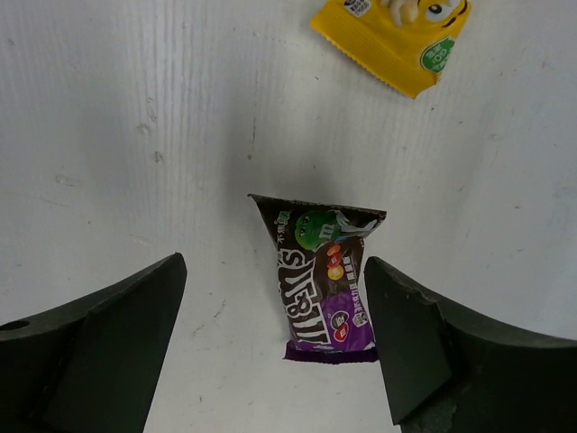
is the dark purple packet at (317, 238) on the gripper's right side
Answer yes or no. yes
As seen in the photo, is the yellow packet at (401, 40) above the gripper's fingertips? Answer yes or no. Yes.
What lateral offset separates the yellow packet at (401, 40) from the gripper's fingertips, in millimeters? In the left-right direction, the yellow packet at (401, 40) is displaced from the claw by 53 mm right.
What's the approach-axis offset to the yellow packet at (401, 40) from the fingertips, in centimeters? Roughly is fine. The yellow packet at (401, 40) lies ahead of the gripper tips, along the gripper axis, by 7 cm.
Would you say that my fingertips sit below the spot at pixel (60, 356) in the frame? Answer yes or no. No.
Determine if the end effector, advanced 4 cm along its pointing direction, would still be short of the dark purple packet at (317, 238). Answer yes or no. no
